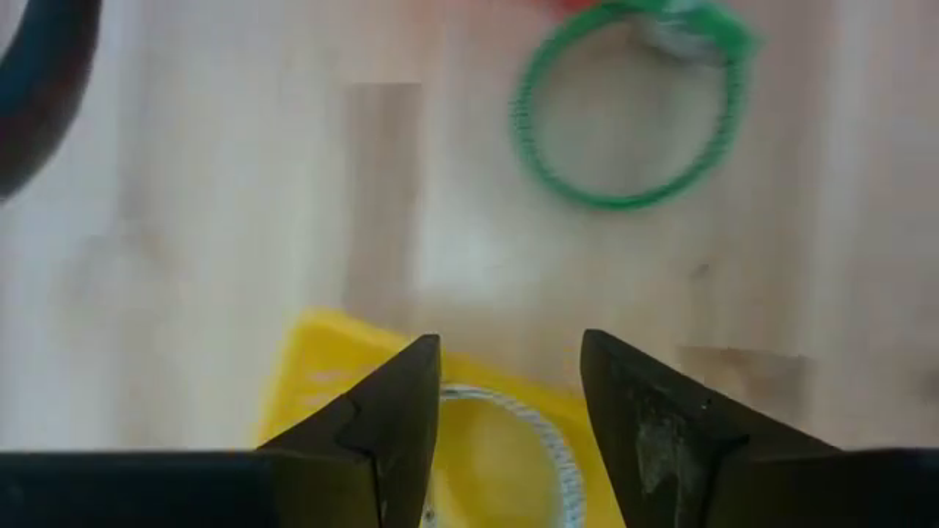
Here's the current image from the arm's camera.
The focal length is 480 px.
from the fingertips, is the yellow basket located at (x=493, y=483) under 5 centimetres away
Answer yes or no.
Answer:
No.
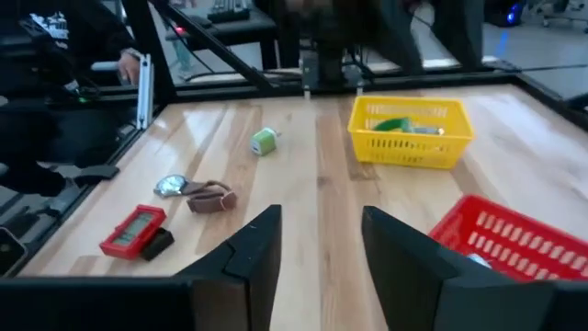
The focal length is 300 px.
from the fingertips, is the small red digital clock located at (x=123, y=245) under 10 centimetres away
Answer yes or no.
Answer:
No.
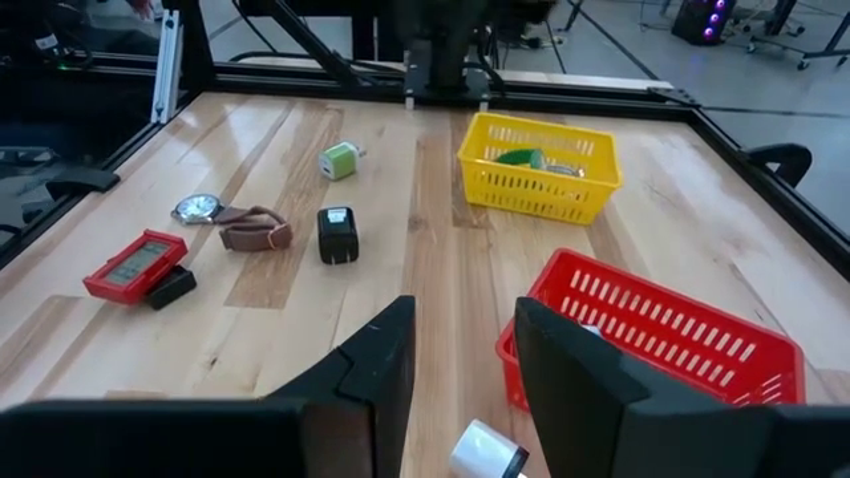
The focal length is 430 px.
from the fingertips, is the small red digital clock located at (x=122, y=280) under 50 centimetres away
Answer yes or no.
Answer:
Yes.
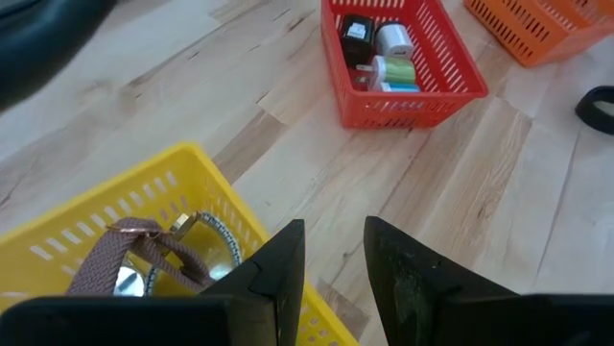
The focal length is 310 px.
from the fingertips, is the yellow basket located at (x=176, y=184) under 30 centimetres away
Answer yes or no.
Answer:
Yes.
